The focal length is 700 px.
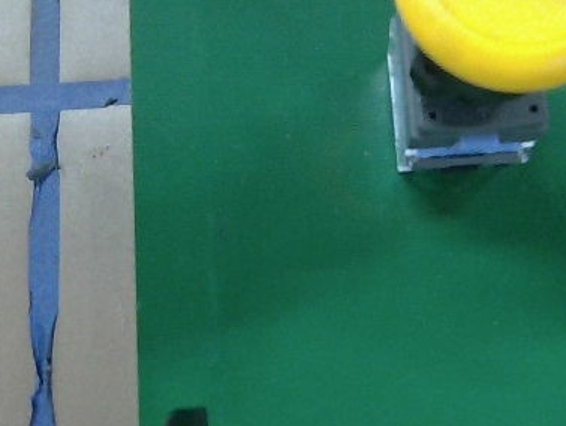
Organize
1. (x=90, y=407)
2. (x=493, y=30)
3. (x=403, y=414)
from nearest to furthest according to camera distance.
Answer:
(x=493, y=30), (x=403, y=414), (x=90, y=407)

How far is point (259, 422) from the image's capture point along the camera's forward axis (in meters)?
0.16

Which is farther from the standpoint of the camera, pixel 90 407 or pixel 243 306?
pixel 90 407

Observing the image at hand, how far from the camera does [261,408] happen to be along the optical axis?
6.37 inches

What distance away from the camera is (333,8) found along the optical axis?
0.18 metres

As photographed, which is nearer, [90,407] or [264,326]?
[264,326]

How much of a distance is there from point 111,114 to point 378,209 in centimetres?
12.1

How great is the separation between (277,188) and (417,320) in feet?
0.15

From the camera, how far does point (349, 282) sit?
165 mm

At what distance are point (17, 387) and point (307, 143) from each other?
134 mm

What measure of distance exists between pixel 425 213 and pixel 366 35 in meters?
0.05

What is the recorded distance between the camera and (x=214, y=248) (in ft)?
0.55

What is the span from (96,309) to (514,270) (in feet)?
0.46

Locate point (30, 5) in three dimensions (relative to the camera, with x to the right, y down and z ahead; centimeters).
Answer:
(-9.0, -7.4, 25.7)

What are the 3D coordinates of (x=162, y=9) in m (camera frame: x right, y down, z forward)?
(-0.030, -0.051, 0.176)

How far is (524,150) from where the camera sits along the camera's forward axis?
0.16m

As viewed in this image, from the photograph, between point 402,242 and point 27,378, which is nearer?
point 402,242

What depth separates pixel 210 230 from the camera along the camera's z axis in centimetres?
16.8

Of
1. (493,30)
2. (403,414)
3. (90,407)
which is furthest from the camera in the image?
(90,407)

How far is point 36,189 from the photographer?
24.7 cm

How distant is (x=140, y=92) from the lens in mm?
173

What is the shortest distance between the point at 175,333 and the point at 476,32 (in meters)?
0.10

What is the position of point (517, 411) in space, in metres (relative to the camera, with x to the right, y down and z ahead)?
(0.054, 0.046, 0.159)
